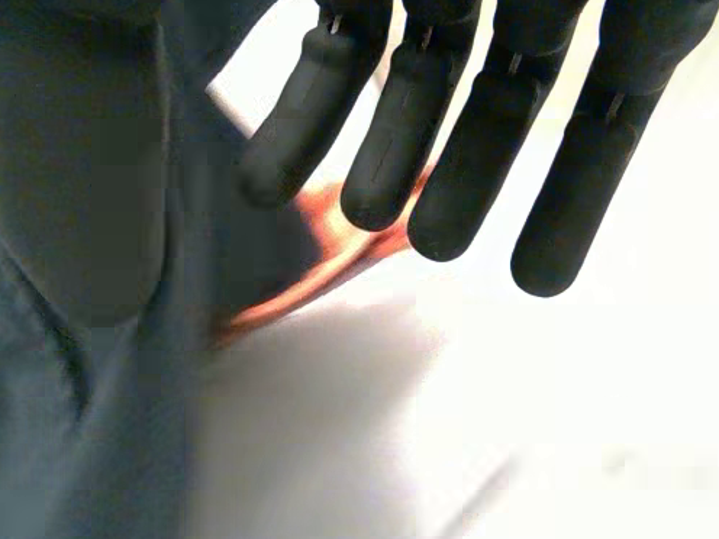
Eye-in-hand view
Could you estimate how far pixel (709, 209) is from the camera (metres)? Tell me briefly. It's about 0.357 metres away.
Let me know the depth of pixel (641, 277). (Unit: metres) Tell me briefly. About 0.327 metres from the camera.
What's the camera's distance to pixel (426, 336) (metres)? Tell me briefly. Its depth is about 0.362 metres.
Work out how far pixel (580, 483) is from pixel (409, 300). (Unit: metres) Tell me briefly. I'd say 0.192 metres.
